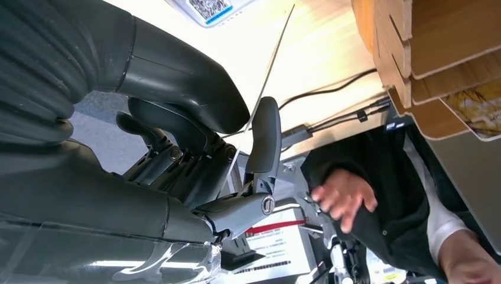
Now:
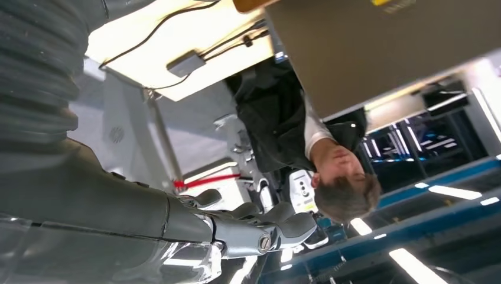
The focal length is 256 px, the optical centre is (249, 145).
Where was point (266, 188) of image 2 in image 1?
[338, 246]
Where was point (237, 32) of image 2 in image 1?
[354, 109]
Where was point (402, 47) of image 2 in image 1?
out of view
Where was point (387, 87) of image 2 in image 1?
out of view
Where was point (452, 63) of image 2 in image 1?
out of view
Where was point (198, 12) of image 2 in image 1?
[323, 95]
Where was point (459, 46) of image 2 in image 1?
out of view
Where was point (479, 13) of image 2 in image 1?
out of view
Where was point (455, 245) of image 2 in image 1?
out of view
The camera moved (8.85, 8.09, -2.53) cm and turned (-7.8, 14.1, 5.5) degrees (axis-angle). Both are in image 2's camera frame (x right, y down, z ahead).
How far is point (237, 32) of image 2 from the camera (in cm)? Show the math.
Same point in image 1: (354, 109)
Lens distortion: small
Corrected for the turn = (354, 109) rotated by (7.8, -14.1, -5.5) degrees = (283, 69)
Shift in x = 283 - 237 = 46 px
Pixels from centre = 283 - 249 = 34 px
Depth = (focal length * move right - pixels from centre * move ahead) / shift = (256 * 8.85 - 34 * (-2.53)) / 46 = (2265.6 - (-86.02)) / 46 = 2351.62 / 46 = 51.1 cm
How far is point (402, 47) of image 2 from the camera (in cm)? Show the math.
Same point in image 1: out of view, so can't triangulate
Depth by eye ~ 33.3 cm
